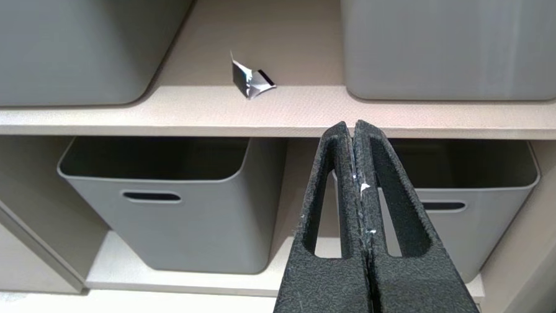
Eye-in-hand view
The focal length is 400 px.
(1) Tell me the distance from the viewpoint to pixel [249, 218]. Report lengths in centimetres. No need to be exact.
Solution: approximately 60 cm
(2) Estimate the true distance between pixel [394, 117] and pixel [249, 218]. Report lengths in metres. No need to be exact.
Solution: approximately 0.29 m
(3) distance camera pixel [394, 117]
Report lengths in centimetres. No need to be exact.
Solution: approximately 41 cm
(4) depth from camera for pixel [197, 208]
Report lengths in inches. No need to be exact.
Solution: approximately 23 in
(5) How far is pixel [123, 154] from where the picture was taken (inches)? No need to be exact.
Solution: approximately 27 in
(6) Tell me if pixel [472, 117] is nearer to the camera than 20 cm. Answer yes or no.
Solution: no
